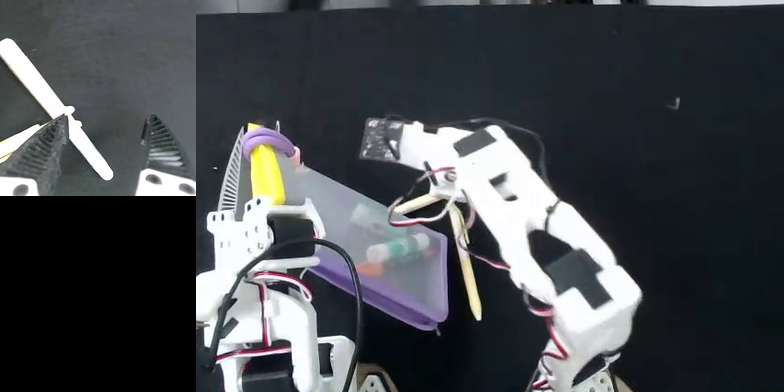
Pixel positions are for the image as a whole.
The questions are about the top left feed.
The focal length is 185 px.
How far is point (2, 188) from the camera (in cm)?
7.1
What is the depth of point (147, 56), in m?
0.178
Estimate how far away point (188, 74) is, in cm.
19.6
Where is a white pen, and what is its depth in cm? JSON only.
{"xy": [45, 98], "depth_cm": 15.0}
